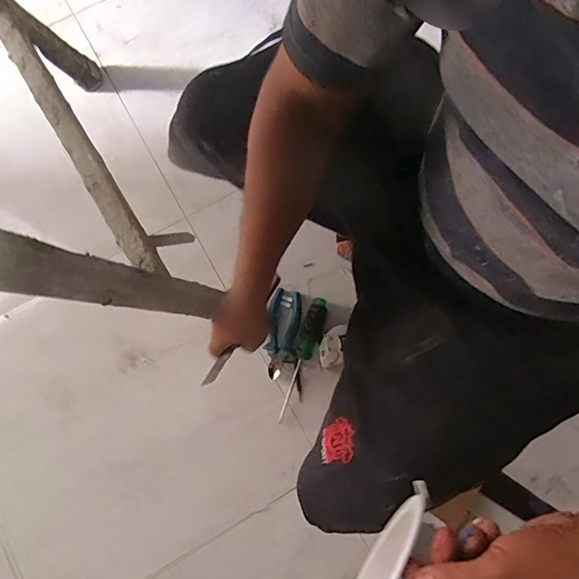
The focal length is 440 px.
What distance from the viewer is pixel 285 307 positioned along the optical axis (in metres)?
0.748

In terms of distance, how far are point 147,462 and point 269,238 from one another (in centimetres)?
48.2

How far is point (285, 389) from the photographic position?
71.6 cm

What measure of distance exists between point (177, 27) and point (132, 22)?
87mm

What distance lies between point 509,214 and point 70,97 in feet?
2.723

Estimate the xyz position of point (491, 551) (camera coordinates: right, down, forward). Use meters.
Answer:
(0.129, 0.168, 0.280)

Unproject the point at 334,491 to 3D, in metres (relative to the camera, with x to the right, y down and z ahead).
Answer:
(0.049, 0.219, 0.472)

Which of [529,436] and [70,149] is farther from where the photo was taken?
[70,149]

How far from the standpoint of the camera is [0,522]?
68.7 centimetres

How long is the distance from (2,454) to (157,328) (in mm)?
312

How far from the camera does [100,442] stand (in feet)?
2.385

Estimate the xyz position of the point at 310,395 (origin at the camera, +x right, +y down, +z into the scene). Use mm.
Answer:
(34, 176, 723)

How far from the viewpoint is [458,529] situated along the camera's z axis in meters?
0.311

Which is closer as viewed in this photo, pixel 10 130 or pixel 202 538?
pixel 202 538

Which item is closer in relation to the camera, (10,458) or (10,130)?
(10,458)

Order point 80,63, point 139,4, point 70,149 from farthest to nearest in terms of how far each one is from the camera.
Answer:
point 139,4
point 80,63
point 70,149

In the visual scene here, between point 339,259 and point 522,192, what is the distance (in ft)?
1.562

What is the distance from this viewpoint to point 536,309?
16.00 inches

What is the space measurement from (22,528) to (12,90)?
2.517 ft

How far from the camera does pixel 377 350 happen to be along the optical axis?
1.666ft

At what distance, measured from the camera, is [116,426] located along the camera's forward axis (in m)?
0.735

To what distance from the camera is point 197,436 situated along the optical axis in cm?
73.8

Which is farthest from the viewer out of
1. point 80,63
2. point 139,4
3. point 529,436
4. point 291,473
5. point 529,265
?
point 139,4
